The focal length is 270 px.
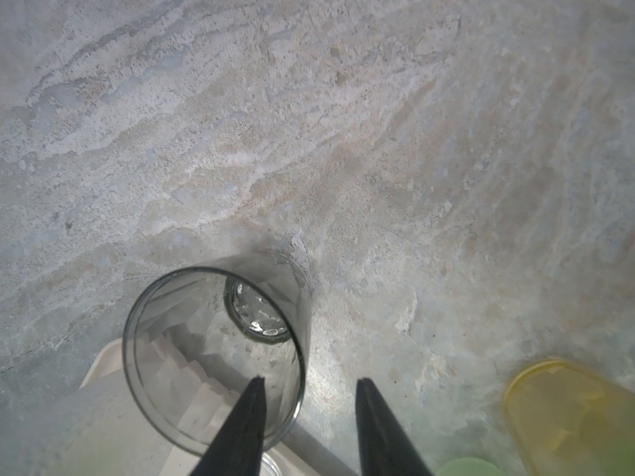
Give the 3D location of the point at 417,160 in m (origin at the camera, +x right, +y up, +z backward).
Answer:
(0.057, 0.042, -0.158)

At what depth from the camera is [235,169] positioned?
0.172 metres

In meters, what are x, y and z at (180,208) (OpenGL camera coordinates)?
(-0.091, 0.018, -0.181)

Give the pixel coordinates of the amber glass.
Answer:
(575, 411)

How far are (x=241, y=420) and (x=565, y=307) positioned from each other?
0.597 ft

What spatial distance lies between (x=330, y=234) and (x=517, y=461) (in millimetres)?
177

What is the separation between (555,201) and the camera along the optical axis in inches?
5.98

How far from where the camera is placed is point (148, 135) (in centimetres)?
17.7

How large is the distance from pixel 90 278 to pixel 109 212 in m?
0.050

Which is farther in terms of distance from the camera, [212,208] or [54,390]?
[54,390]

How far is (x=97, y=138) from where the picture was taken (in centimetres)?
18.1

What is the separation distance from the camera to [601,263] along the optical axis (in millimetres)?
153

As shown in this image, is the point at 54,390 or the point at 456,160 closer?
the point at 456,160

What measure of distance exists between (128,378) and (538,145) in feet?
0.724

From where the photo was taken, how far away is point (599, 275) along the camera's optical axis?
15.4 centimetres

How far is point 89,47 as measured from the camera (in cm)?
17.3

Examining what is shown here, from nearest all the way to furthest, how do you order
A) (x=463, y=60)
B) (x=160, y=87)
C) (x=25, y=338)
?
(x=463, y=60) → (x=160, y=87) → (x=25, y=338)

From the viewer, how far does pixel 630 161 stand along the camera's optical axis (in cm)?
14.5
